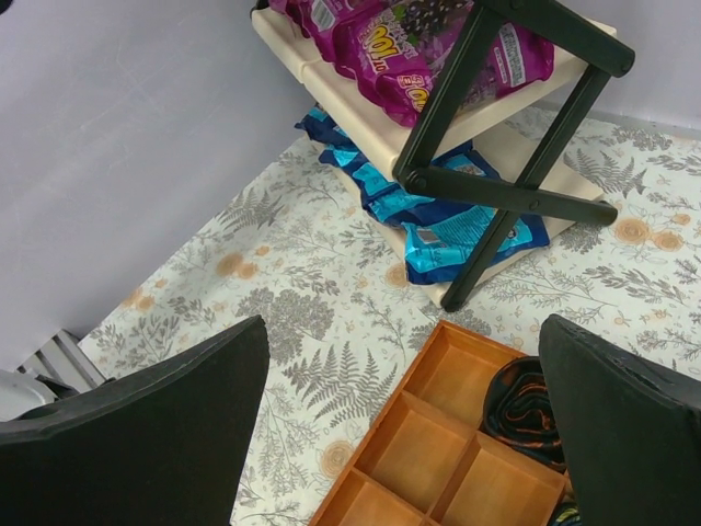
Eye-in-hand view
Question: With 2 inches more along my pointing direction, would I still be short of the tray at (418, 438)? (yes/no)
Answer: yes

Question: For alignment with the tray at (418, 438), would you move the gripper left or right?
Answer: right

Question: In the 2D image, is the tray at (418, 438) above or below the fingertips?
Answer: below

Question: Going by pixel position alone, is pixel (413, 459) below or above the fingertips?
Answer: below

